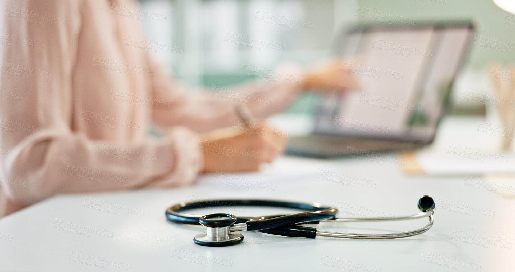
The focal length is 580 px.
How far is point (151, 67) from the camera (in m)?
1.137
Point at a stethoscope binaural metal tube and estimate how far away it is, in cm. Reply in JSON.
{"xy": [382, 235], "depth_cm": 52.5}
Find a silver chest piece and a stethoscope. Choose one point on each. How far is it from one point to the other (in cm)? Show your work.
Silver chest piece: pixel (218, 231), depth ~ 52.0 cm
Stethoscope: pixel (281, 222), depth ~ 52.6 cm
Offset in the image plane ~ 5.7 cm
Depth offset = 52.6 - 52.0 = 0.6 cm
Straight-line distance = sqrt(offset in the image plane**2 + depth offset**2) = sqrt(5.7**2 + 0.6**2) = 5.7 cm
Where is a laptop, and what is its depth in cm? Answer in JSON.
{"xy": [388, 89], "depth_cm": 108.6}
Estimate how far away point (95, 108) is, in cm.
81.9
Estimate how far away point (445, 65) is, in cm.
102.9
